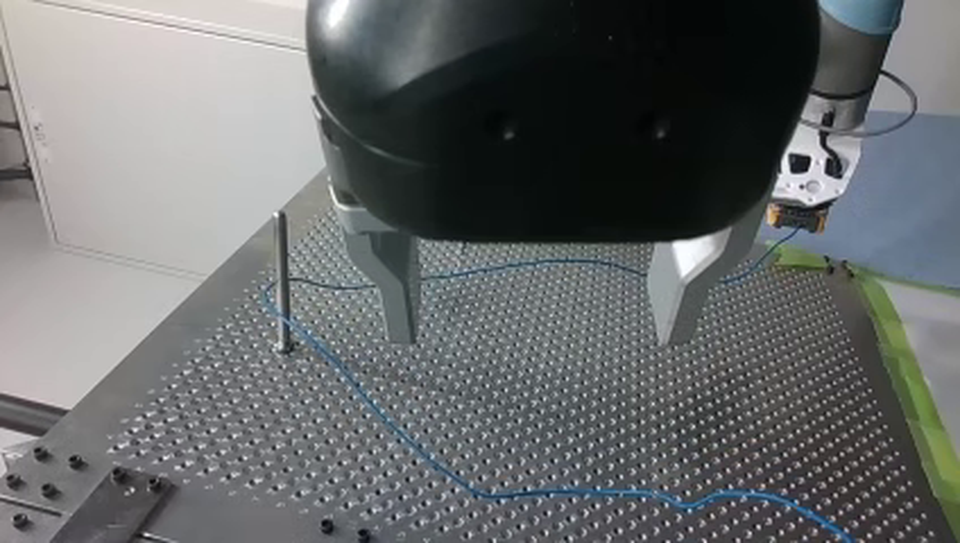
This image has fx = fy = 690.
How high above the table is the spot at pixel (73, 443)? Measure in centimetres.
0.0 centimeters.
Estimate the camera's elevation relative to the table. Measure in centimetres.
46.2 centimeters.
